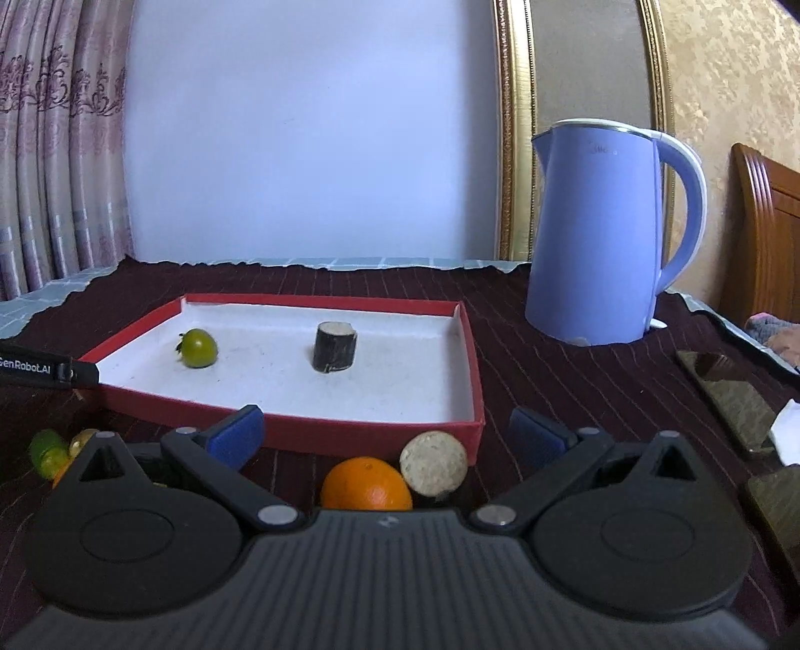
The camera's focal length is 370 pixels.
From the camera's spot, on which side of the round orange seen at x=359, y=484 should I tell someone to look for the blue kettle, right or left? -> right
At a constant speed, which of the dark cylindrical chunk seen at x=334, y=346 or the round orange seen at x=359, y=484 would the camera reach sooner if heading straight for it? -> the round orange
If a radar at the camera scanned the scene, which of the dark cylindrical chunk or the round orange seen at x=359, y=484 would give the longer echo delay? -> the dark cylindrical chunk
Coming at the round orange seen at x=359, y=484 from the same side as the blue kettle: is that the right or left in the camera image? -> right
